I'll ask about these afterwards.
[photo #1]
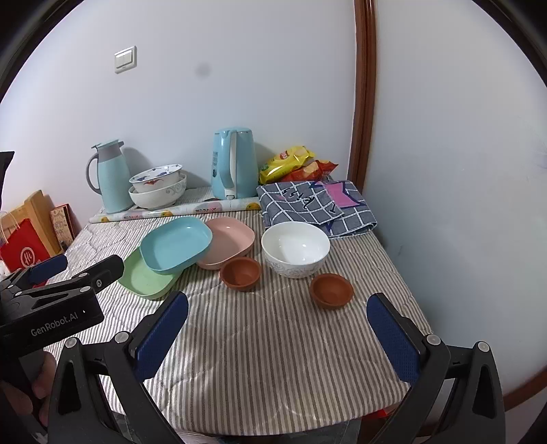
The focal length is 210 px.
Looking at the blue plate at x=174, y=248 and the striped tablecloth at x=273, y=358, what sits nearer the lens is the striped tablecloth.
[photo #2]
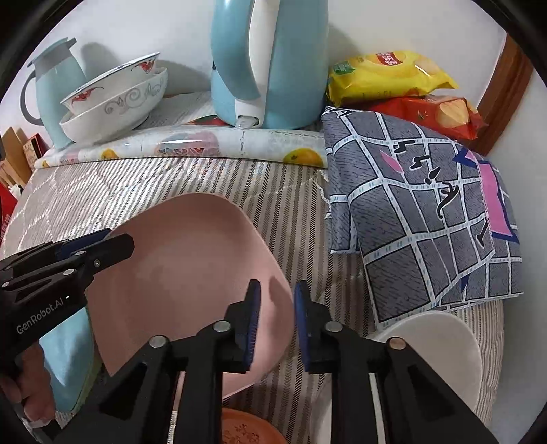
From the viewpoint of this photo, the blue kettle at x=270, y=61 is 147 mm away.
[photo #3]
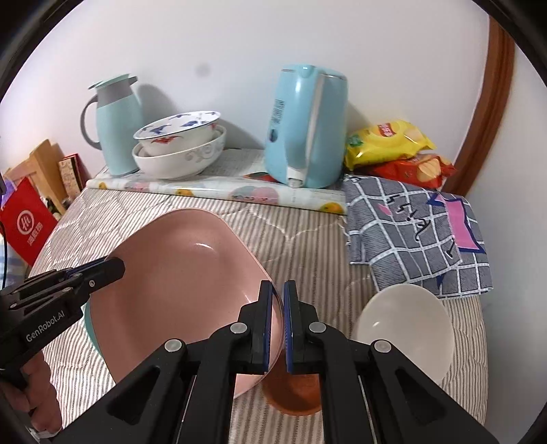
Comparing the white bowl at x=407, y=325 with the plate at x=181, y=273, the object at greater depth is the white bowl.
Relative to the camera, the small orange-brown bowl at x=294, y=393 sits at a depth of 162 mm.
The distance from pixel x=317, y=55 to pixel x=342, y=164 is 233 mm.
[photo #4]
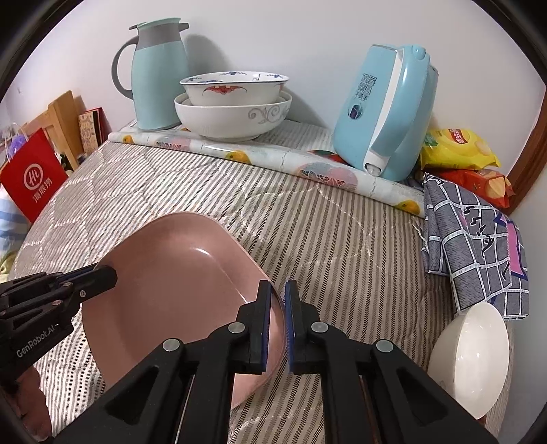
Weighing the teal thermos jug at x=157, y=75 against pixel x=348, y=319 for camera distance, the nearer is pixel x=348, y=319.
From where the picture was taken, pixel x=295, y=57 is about 293 mm away.
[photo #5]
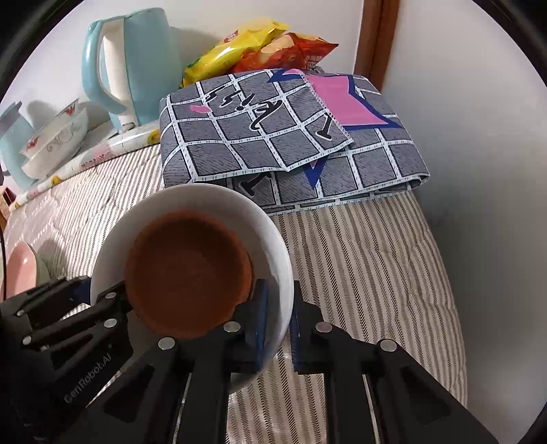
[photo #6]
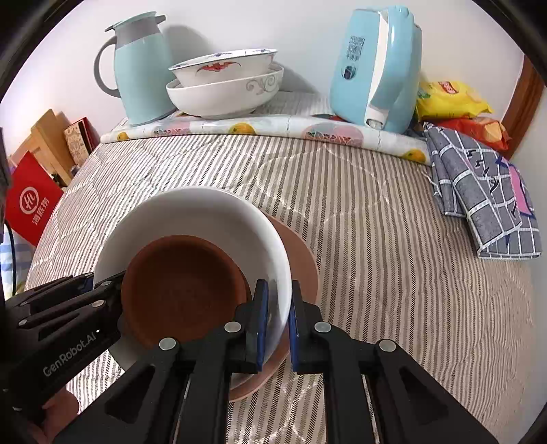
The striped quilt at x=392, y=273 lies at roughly 172 mm from the camera.
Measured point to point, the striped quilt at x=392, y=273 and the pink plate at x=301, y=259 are 98 mm apart.
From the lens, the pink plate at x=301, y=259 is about 140 mm away.
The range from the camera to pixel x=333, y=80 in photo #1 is 551 mm.
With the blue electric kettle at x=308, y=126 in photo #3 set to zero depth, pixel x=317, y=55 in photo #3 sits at 70 mm.
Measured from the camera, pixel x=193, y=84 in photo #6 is 224 mm away.
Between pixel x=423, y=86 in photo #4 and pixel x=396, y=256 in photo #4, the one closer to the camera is pixel x=423, y=86 in photo #4.
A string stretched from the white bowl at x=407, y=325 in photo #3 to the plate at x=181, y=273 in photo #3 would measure 254 mm.
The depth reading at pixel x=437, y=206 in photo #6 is 213 mm.
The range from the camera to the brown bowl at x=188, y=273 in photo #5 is 110 mm.
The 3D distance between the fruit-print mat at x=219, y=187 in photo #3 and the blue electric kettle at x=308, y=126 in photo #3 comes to 172 mm.
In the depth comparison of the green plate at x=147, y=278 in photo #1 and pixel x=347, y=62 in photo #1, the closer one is the green plate at x=147, y=278 in photo #1.
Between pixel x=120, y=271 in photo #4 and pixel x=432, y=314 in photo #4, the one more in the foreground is pixel x=120, y=271 in photo #4.
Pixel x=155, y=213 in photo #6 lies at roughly 124 mm from the camera.
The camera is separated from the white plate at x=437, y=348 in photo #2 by 92 mm.
